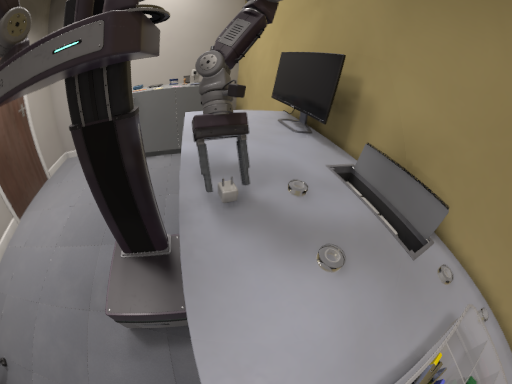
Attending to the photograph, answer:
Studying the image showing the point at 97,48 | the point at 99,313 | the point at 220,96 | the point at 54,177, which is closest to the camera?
the point at 97,48

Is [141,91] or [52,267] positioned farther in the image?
[141,91]

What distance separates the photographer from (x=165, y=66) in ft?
6.048

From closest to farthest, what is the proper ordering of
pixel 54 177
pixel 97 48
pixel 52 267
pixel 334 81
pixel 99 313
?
pixel 97 48, pixel 334 81, pixel 99 313, pixel 52 267, pixel 54 177

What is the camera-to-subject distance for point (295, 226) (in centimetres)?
37.3

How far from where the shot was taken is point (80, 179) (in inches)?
61.97

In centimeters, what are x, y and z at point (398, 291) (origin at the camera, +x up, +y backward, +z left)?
(-18.2, -25.1, -26.0)

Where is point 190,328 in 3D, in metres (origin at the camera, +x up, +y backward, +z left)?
(-0.180, -0.199, 0.086)

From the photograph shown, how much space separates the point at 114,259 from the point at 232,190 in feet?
2.679

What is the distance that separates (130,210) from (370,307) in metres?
0.792

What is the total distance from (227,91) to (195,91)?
1.773 metres

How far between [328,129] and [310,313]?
0.790m

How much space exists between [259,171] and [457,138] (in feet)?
1.864

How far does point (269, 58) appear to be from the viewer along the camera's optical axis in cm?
127.4

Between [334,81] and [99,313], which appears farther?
[99,313]

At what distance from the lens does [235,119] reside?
0.371 metres

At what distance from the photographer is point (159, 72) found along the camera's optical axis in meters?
1.863

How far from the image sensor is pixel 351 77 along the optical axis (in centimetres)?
60.9

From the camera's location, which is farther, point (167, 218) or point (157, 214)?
point (167, 218)

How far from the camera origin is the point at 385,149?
54.0cm

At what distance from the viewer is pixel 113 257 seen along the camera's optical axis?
748mm

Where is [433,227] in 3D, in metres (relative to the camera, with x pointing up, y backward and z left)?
(-0.093, -0.346, -0.463)

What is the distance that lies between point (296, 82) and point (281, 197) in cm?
64.9
